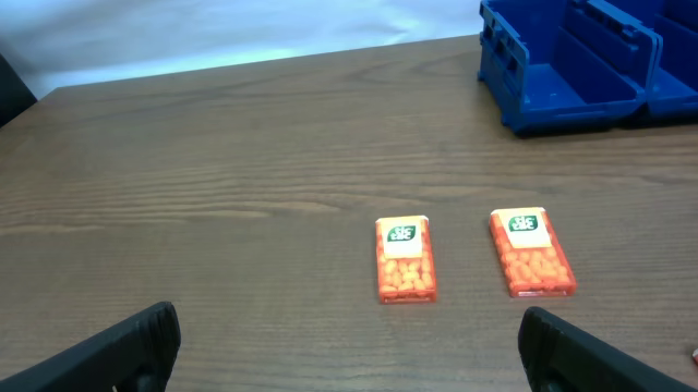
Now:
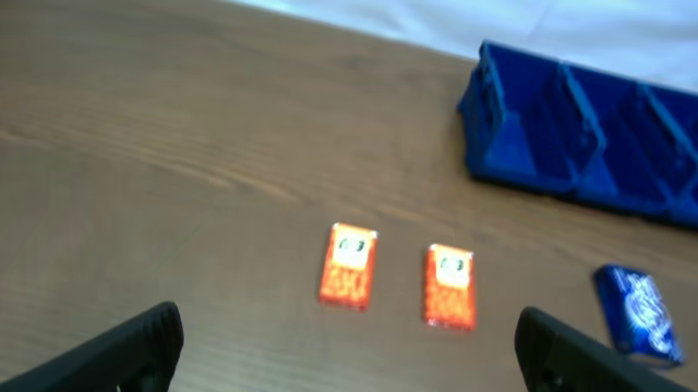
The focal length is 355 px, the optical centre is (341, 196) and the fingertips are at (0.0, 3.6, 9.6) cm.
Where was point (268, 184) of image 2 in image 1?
[302, 202]
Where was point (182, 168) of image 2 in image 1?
[217, 212]
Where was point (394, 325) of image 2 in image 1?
[476, 307]
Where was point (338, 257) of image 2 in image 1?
[390, 251]
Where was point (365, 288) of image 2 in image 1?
[430, 274]
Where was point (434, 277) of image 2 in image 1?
[507, 242]
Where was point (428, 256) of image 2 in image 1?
[492, 223]
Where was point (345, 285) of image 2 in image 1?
[406, 278]
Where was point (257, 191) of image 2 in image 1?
[293, 211]
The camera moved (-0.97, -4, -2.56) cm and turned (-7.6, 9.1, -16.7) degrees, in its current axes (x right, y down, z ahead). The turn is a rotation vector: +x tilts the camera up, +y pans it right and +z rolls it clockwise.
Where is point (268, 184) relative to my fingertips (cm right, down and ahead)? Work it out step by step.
Same point in image 1: (302, 202)
Lens distortion: small
With the camera's turn undone = (302, 202) rotated by (7.6, -9.1, 16.7) degrees = (250, 134)
Parallax in y = 134 - 184 = -50 px
Pixels from centre = 134 - 196 = -62 px
Depth = (focal length * move down - pixels from centre * move ahead) / parallax = (355 * (-4) - (-62) * (-2.56)) / (-50) = (-1420 - 158.72) / (-50) = -1578.72 / (-50) = 31.6 cm
Right of the camera = (x - centre x) * depth / focal length = (268 - 341) * 31.6 / 355 = -6.5 cm
Down from the camera = (y - centre y) * depth / focal length = (184 - 196) * 31.6 / 355 = -1.1 cm
From the fingertips = (right, down, depth) - fingertips = (-6.5, -1.1, 31.6) - (0.0, 3.6, 9.6) = (-6.5, -4.7, 22.0) cm
If I closed now, would that point be between the fingertips? no
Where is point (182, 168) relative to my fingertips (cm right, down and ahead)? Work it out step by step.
Same point in image 1: (217, 212)
Lens distortion: small
With the camera's turn undone = (217, 212) rotated by (7.6, -9.1, 16.7) degrees = (156, 117)
Parallax in y = 117 - 168 = -51 px
Pixels from centre = 117 - 196 = -79 px
Depth = (focal length * move down - pixels from centre * move ahead) / parallax = (355 * (-4) - (-79) * (-2.56)) / (-51) = (-1420 - 202.24) / (-51) = -1622.24 / (-51) = 31.8 cm
Right of the camera = (x - centre x) * depth / focal length = (182 - 341) * 31.8 / 355 = -14.2 cm
Down from the camera = (y - centre y) * depth / focal length = (168 - 196) * 31.8 / 355 = -2.5 cm
From the fingertips = (right, down, depth) - fingertips = (-14.2, -2.5, 31.8) - (0.0, 3.6, 9.6) = (-14.2, -6.1, 22.2) cm
If I closed now, would that point be between the fingertips? no
